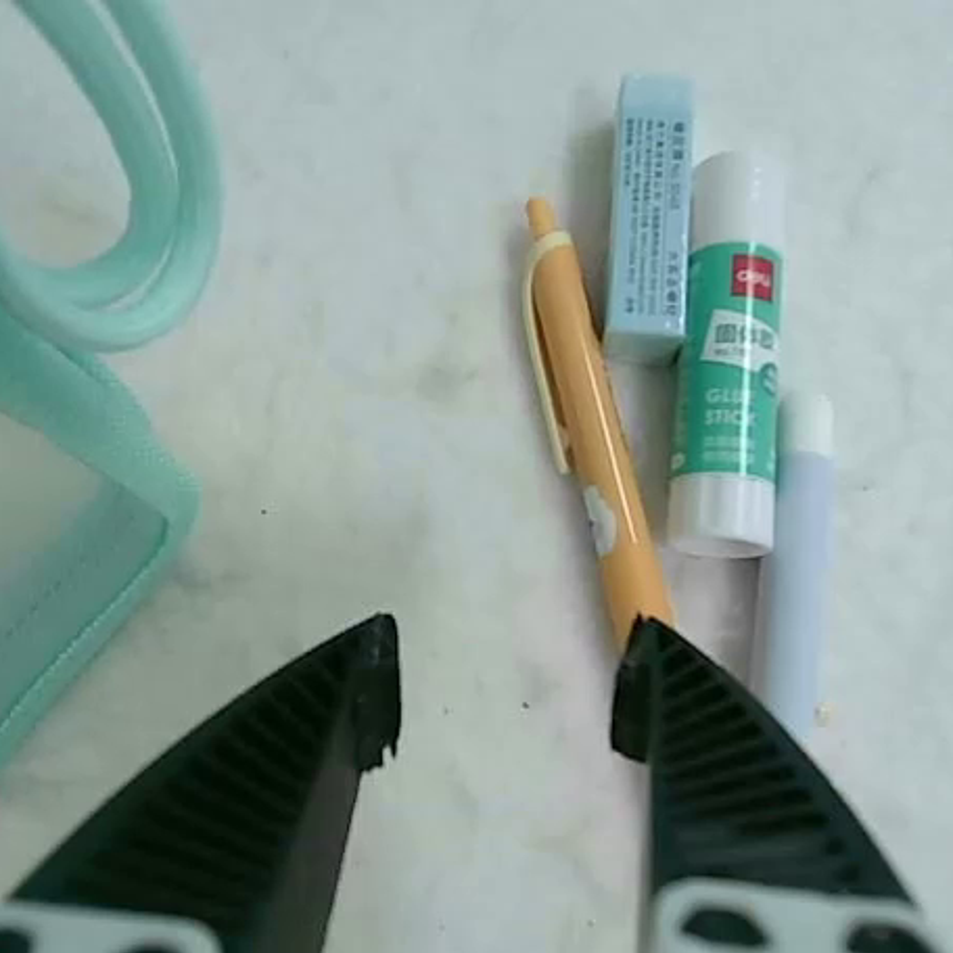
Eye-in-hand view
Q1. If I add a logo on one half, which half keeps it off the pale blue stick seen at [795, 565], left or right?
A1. left

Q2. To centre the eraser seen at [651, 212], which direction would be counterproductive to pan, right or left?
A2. left

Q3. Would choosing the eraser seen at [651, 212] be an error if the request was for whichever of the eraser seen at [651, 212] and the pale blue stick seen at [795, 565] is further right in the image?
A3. yes

